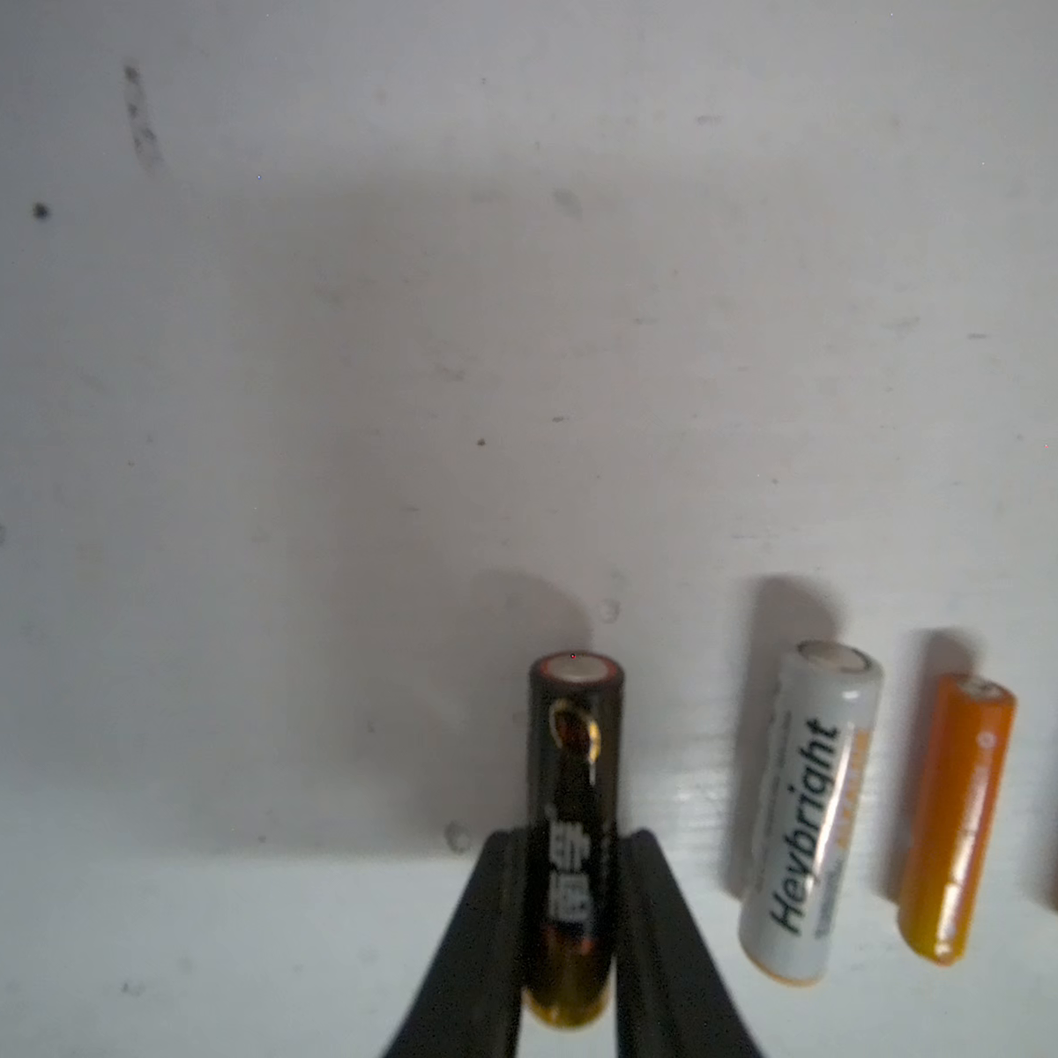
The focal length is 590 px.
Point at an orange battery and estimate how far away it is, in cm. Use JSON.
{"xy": [955, 815], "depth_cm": 9.2}
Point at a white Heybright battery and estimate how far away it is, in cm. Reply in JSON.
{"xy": [808, 815], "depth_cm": 8.6}
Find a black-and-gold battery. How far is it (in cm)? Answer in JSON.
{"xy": [573, 733], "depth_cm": 8.1}
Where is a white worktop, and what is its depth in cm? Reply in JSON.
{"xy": [103, 458], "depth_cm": 8.7}
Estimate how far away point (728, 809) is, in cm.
10.1
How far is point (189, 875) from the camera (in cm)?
10.0
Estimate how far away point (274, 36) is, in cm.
7.8
